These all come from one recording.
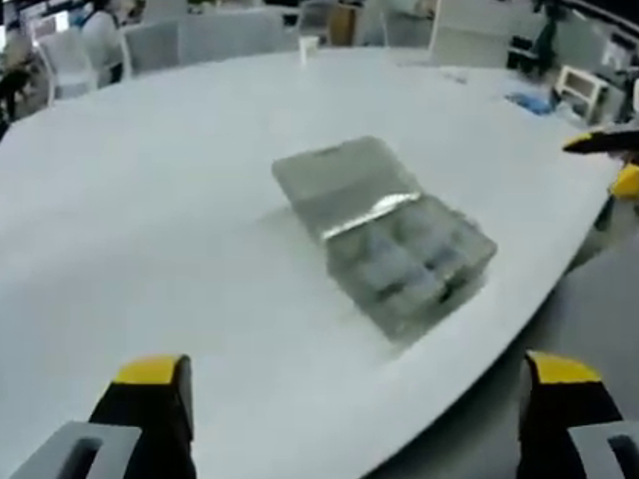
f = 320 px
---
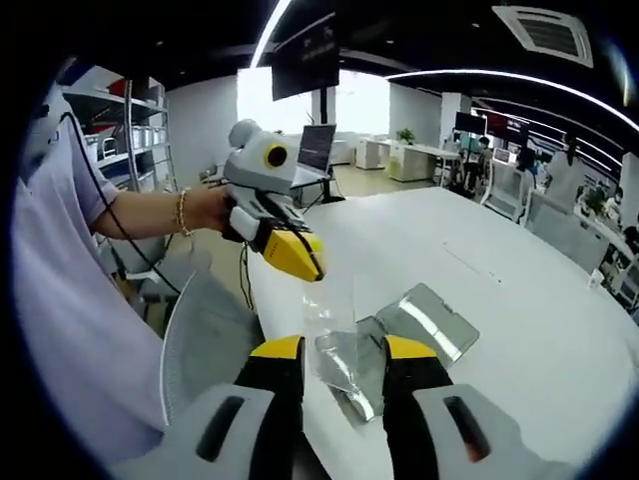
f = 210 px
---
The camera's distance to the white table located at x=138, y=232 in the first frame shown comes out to 387 mm.
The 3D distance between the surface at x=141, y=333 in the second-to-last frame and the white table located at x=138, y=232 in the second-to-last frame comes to 156 mm.
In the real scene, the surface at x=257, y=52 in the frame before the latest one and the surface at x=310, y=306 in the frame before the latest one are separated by 1135 mm, point to point.
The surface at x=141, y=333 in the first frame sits 286 mm from the camera.
